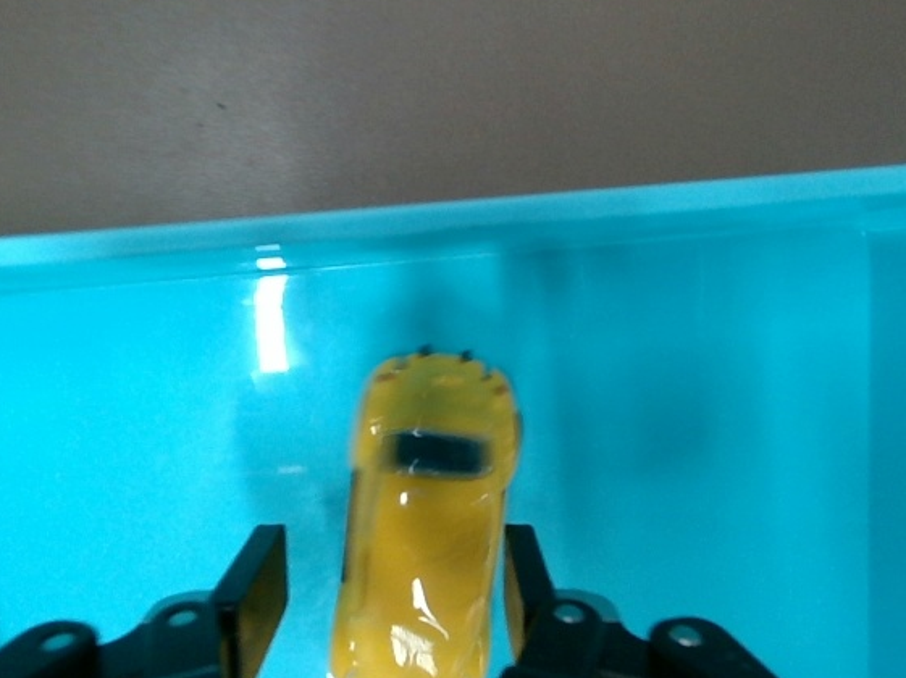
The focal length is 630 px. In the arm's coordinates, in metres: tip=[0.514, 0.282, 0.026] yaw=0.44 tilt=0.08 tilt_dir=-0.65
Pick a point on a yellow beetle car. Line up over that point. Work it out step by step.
Yellow beetle car: at (423, 544)
Where the gripper would land: (393, 555)
Offset right in the picture ~ 0.008 m
Offset up in the picture ~ 0.008 m
Picture right, in the arm's axes = (cos(yaw), sin(yaw)) = (cos(0.44), sin(0.44)) = (0.905, 0.426)
Picture up, in the arm's axes = (-sin(yaw), cos(yaw)) = (-0.426, 0.905)
Move = offset right * picture right + offset up * picture up = 0.008 * (0.905, 0.426) + 0.008 * (-0.426, 0.905) = (0.004, 0.011) m
Target = tip + move = (0.514, 0.282) + (0.004, 0.011) = (0.518, 0.293) m
Length of the move = sqrt(0.004**2 + 0.011**2) = 0.012 m
Lined up before the move (within 0.02 m)? 0.012 < 0.02, so yes
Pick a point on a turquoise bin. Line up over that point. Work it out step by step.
Turquoise bin: at (104, 410)
Where the gripper would land: (393, 555)
Offset right in the picture ~ -0.087 m
Offset up in the picture ~ 0.032 m
Picture right, in the arm's axes = (cos(yaw), sin(yaw)) = (cos(0.44), sin(0.44)) = (0.905, 0.426)
Picture up, in the arm's axes = (-sin(yaw), cos(yaw)) = (-0.426, 0.905)
Move = offset right * picture right + offset up * picture up = -0.087 * (0.905, 0.426) + 0.032 * (-0.426, 0.905) = (-0.092, -0.008) m
Target = tip + move = (0.514, 0.282) + (-0.092, -0.008) = (0.422, 0.274) m
Length of the move = sqrt((-0.092)**2 + (-0.008)**2) = 0.092 m
Lined up before the move (within 0.02 m)? 0.092 >= 0.02, so no
